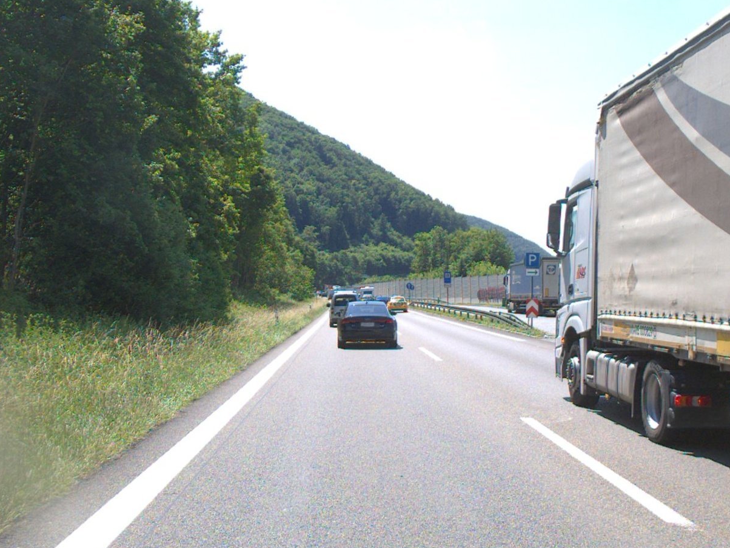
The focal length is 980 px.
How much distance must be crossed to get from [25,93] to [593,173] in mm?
18066

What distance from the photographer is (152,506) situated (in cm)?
729

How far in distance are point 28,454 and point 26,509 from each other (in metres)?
0.95

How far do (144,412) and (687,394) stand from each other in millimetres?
6089

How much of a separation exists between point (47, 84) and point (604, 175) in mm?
17287

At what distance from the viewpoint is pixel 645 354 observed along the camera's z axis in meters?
12.4

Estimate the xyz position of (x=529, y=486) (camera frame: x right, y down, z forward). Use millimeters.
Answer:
(1361, 1675, 8092)

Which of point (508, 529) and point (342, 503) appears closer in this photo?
point (508, 529)

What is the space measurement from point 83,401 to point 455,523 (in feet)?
21.1

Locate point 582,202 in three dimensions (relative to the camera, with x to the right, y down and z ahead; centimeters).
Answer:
(329, -102, 1488)

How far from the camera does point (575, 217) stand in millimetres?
15025

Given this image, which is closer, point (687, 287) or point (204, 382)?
point (687, 287)

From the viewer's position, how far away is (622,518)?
6.92 metres

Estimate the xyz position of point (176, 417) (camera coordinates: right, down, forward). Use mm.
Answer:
(-2397, 1737, 12389)

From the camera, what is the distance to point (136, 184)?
28179 millimetres

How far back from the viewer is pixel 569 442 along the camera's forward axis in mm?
10703

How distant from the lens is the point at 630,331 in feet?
38.6

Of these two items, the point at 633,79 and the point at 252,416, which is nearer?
the point at 633,79

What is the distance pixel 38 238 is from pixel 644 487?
19.8 metres

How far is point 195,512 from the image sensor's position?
697 centimetres

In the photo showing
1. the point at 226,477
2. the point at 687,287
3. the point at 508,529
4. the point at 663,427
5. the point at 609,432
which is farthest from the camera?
the point at 609,432

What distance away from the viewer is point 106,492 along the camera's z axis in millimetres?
7653

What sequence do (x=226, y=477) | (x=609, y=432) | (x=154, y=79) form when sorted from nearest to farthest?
(x=226, y=477)
(x=609, y=432)
(x=154, y=79)
